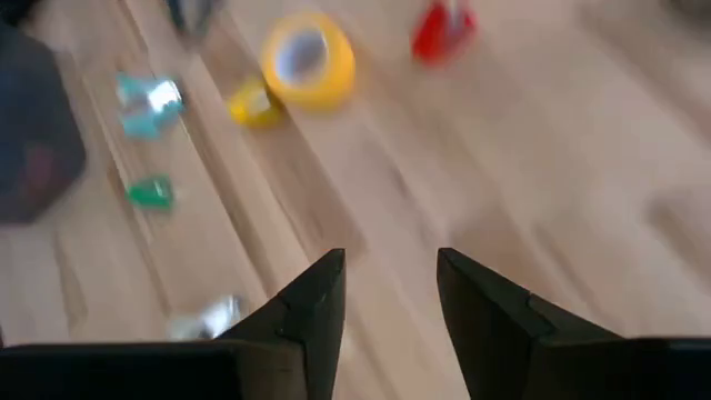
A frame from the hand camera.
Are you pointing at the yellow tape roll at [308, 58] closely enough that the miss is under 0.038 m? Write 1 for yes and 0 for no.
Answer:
0
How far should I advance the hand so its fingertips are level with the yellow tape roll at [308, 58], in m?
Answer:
About 0.190 m along the axis.
